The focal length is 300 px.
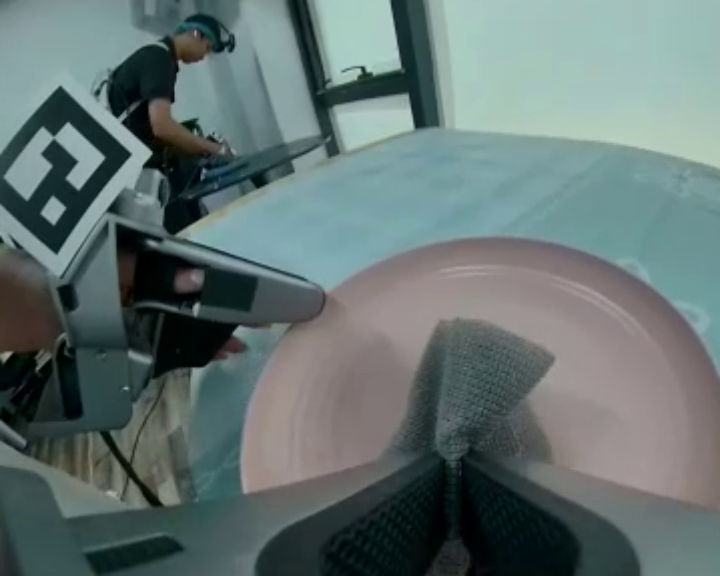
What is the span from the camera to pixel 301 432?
0.545 feet

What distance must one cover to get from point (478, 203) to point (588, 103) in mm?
706

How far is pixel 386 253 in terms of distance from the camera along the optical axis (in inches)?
12.66

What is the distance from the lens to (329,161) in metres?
0.760

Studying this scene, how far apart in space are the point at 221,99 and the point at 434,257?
259.2 cm

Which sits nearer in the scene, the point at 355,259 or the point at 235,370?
the point at 235,370

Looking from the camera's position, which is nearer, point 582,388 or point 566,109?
point 582,388

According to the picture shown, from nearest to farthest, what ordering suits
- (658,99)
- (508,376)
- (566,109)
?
(508,376) < (658,99) < (566,109)

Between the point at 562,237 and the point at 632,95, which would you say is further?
the point at 632,95

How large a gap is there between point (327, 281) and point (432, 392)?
0.216 m

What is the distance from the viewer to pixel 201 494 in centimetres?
17.0

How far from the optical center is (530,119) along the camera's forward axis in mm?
830

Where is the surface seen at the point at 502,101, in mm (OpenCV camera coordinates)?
(455, -669, 887)

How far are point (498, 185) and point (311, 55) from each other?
5.978 feet

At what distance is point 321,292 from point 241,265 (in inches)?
2.28

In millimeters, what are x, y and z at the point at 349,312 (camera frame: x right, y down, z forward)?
(-8, 18, 231)

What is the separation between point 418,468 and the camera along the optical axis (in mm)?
91

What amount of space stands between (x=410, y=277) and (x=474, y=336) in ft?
0.439

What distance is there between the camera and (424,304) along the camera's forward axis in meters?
0.229

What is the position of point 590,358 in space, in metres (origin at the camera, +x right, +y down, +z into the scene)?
(0.139, 0.044, 0.146)

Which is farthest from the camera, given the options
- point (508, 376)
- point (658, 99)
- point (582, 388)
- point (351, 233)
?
point (658, 99)

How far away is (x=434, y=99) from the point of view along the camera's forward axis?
3.702ft

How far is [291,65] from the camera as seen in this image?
1.653 metres
